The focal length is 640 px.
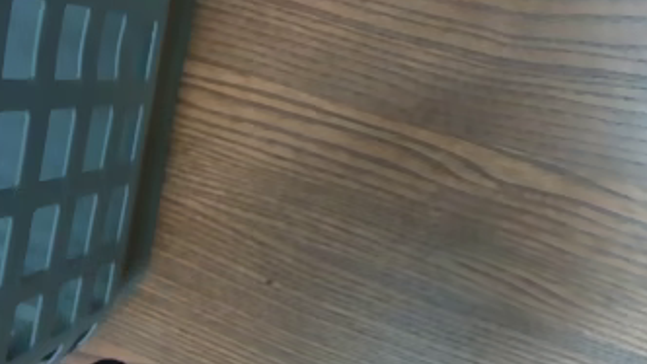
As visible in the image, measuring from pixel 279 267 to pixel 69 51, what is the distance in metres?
0.143

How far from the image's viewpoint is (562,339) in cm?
27.9

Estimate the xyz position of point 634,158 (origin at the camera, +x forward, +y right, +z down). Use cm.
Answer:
(25.8, 13.6, -1.0)

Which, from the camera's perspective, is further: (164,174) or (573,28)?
(164,174)

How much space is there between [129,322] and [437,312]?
0.561 ft

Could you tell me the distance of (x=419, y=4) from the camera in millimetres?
287

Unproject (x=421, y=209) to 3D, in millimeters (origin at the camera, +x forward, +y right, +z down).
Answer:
(298, 47, 13)

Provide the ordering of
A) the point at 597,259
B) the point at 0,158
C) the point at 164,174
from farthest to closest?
the point at 164,174 > the point at 597,259 > the point at 0,158

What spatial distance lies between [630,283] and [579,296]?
2.4cm

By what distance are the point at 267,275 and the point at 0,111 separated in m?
0.152

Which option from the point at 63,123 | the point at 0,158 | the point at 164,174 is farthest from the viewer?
the point at 164,174

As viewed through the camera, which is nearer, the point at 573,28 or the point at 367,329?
the point at 573,28

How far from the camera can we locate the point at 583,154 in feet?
0.874

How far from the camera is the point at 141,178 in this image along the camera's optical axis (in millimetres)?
314

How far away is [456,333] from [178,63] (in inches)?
7.48

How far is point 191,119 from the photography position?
338 mm

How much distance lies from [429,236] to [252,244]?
9.2 cm

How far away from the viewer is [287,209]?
12.75 inches

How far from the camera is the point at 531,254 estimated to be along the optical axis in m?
0.280

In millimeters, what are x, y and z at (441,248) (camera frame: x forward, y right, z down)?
(296, 56, 32)

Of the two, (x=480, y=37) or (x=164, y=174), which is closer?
(x=480, y=37)

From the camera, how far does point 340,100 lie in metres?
0.307

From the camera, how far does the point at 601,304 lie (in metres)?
0.271
